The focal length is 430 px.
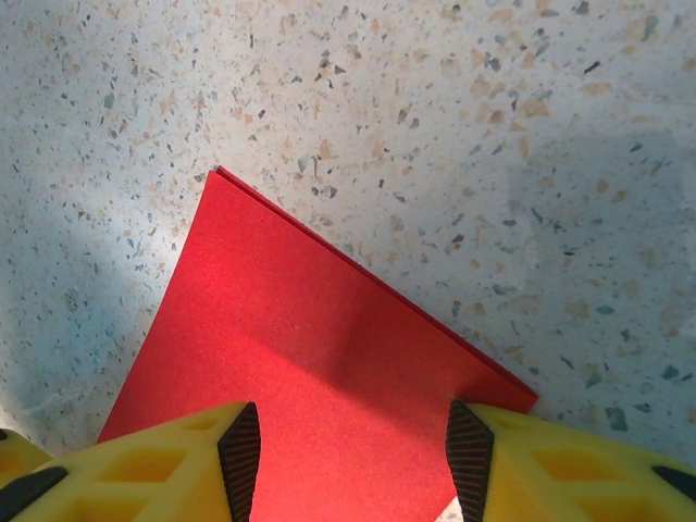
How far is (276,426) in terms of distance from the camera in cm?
11.6

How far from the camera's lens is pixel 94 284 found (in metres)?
0.14

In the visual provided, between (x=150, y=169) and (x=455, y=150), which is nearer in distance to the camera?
(x=455, y=150)

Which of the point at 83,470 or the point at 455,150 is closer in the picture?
the point at 83,470

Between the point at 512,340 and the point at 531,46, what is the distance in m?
0.06

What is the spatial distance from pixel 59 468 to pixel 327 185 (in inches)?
2.83

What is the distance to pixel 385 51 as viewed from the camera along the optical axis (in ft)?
0.29

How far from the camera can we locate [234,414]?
8.1 centimetres

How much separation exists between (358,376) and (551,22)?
0.08 metres

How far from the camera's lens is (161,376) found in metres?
0.14

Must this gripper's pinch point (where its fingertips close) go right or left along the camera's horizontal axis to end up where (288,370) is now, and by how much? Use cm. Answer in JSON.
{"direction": "left", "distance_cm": 1.7}

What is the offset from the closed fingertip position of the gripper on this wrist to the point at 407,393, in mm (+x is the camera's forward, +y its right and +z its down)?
(4, 12, -5)

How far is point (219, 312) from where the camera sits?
0.12 m

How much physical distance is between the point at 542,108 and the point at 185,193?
0.09 metres

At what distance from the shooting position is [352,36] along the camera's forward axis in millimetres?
91

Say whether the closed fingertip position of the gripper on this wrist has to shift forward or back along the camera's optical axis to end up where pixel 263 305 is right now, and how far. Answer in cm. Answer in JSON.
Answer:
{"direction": "forward", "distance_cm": 1.9}

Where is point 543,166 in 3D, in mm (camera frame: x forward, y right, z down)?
(79, 36, -18)

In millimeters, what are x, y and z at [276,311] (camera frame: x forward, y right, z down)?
(110, -19, 12)

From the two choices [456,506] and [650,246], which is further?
[456,506]

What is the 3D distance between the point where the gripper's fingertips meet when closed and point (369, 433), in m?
0.01

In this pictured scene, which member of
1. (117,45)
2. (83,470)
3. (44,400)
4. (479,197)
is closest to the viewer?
(83,470)

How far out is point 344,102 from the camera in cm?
9.4

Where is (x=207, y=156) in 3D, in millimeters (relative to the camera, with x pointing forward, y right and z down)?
(114, -38, -29)

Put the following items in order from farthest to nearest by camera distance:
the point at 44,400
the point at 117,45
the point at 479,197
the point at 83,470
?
the point at 44,400 → the point at 117,45 → the point at 479,197 → the point at 83,470

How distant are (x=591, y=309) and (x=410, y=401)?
0.140 feet

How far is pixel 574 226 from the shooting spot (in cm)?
7.8

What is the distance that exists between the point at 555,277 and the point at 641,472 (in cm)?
3.4
